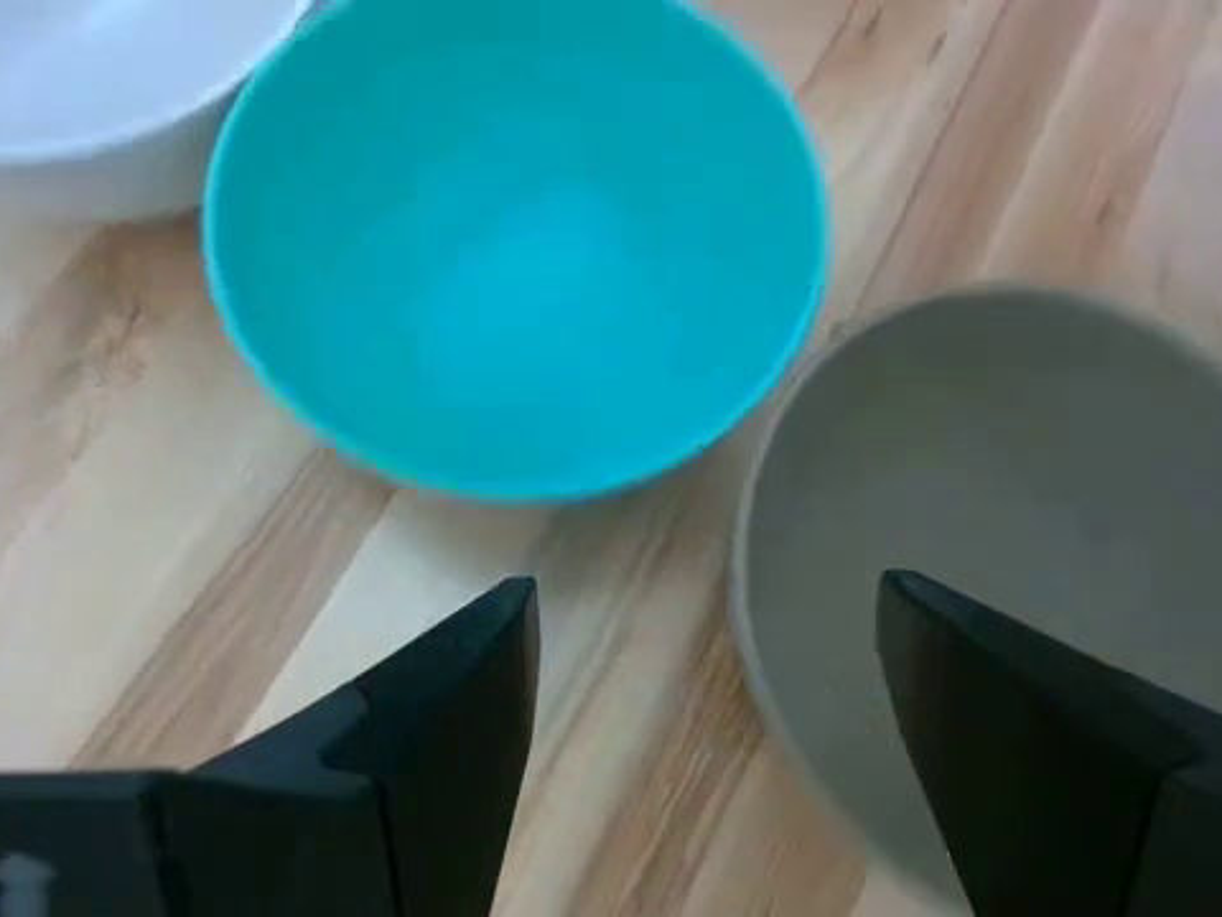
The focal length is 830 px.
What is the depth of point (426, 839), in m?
0.066
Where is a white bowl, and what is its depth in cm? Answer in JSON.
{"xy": [52, 100], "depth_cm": 25.9}
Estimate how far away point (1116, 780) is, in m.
0.061
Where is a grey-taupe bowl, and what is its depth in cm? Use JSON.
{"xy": [1019, 449], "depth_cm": 24.2}
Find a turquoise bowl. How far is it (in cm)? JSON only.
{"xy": [515, 220], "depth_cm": 26.3}
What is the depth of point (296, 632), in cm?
24.0
